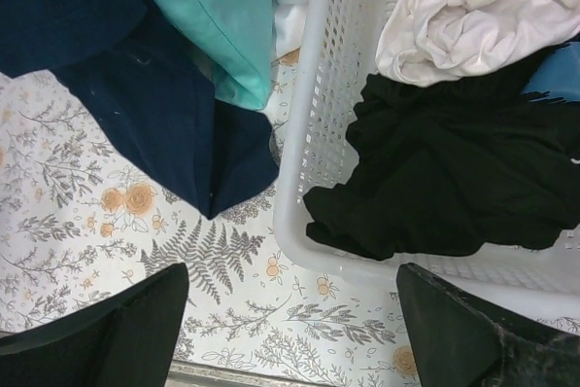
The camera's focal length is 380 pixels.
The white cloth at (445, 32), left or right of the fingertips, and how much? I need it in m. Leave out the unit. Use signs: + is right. 0.116
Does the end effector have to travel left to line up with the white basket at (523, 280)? No
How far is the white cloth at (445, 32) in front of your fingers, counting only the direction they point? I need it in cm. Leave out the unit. 21.9
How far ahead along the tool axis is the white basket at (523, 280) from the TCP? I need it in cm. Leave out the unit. 6.3
